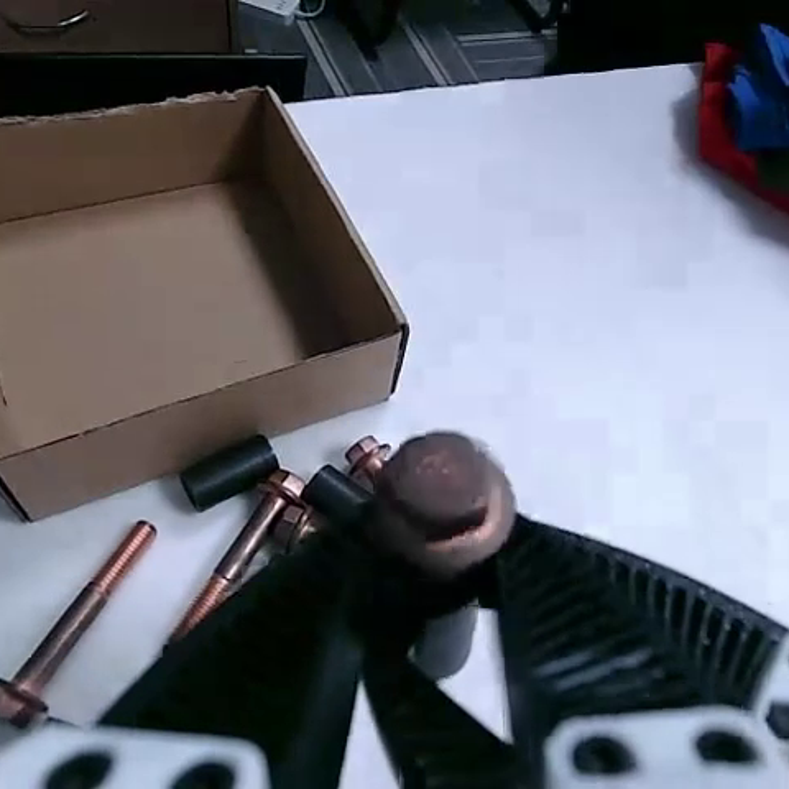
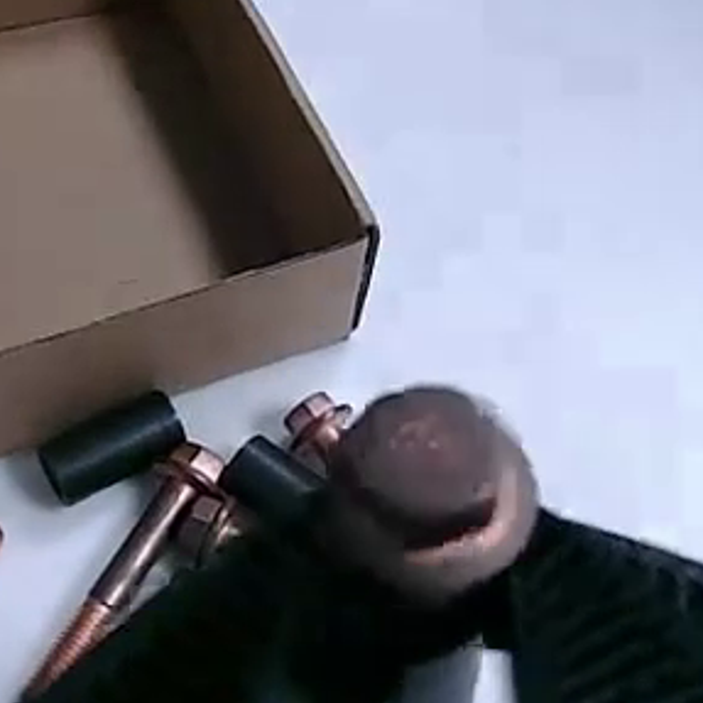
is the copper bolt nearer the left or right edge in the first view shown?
Left.
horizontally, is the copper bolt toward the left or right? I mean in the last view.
Left.
